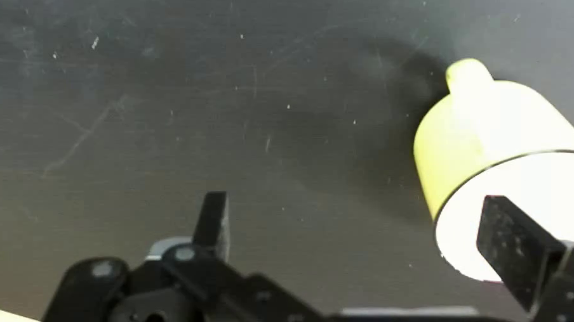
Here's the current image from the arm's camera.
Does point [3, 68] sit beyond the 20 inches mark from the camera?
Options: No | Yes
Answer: No
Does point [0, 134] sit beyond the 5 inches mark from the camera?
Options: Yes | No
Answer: Yes
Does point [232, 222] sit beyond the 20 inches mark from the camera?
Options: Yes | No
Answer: No
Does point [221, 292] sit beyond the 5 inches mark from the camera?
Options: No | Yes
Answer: No
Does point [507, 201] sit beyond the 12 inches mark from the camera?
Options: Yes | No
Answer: No
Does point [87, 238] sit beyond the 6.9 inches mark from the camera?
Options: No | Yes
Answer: Yes
